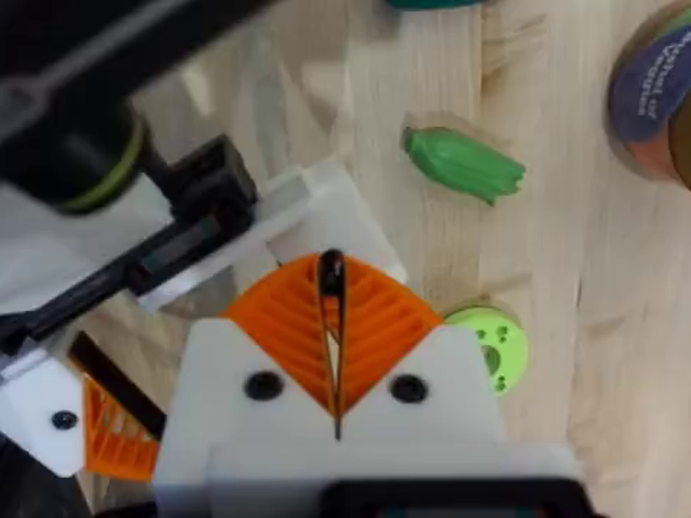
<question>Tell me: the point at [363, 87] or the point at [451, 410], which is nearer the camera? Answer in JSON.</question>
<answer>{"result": "point at [451, 410]"}</answer>
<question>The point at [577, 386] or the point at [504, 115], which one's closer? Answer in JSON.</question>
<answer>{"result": "point at [504, 115]"}</answer>
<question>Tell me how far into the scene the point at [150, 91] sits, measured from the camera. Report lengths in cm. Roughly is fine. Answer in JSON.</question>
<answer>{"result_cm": 33}</answer>
